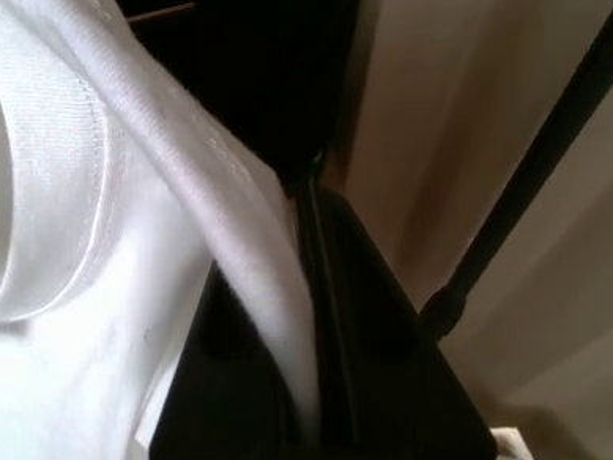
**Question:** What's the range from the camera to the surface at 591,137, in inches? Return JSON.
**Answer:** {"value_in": 23.5}

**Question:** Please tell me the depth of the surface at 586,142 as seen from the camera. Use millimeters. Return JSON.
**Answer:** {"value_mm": 602}

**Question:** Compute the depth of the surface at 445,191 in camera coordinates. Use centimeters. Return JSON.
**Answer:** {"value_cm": 76.7}

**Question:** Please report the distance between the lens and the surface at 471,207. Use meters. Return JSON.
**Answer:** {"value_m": 0.758}

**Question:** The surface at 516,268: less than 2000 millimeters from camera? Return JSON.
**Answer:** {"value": true}

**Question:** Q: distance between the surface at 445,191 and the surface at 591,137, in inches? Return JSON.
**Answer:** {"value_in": 8.3}

